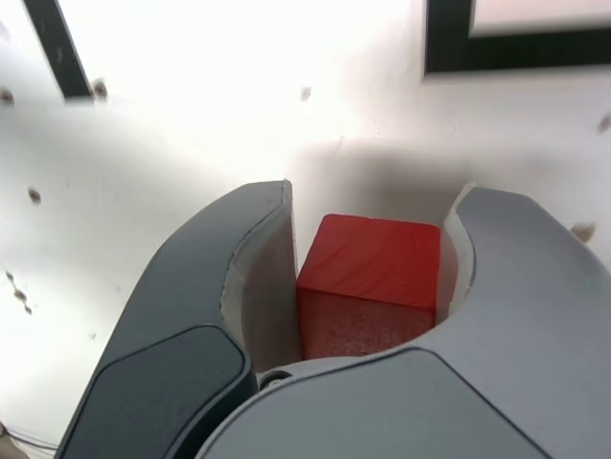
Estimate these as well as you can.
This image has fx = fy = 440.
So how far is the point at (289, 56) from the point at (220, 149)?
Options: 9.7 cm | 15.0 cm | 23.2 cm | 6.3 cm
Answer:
6.3 cm
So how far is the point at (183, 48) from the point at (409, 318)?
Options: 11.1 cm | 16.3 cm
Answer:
16.3 cm
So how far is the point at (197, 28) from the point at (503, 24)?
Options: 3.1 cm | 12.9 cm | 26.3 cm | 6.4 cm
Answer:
12.9 cm
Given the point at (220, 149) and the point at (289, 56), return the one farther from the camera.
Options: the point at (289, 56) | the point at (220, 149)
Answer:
the point at (220, 149)
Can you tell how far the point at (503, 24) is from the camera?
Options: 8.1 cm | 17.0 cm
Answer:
17.0 cm
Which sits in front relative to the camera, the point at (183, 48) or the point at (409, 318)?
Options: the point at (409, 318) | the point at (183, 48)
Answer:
the point at (409, 318)
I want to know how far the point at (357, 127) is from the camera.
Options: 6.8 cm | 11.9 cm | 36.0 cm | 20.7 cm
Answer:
20.7 cm
